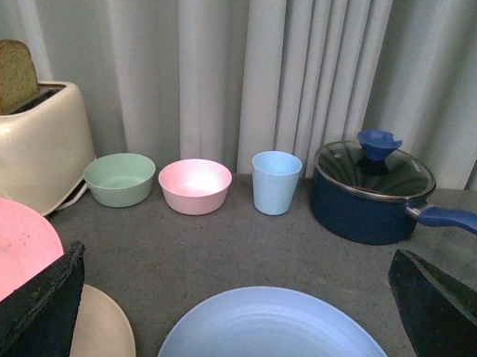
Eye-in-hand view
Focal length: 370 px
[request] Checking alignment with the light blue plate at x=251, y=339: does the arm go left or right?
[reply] right
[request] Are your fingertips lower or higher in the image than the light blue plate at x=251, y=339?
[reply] higher
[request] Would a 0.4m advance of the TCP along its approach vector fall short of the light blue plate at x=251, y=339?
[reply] no
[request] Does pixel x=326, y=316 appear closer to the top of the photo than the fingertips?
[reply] no
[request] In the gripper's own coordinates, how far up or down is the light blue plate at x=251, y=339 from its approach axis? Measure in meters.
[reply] down: 0.27m
